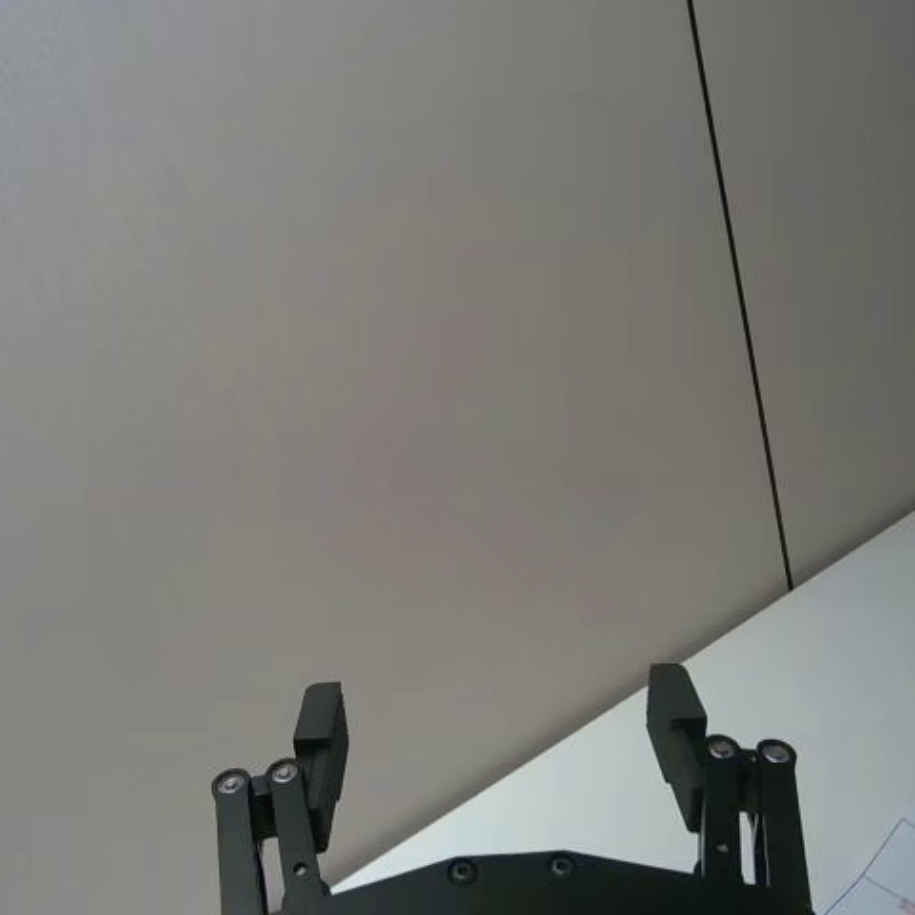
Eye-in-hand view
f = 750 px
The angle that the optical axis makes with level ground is 27 deg.
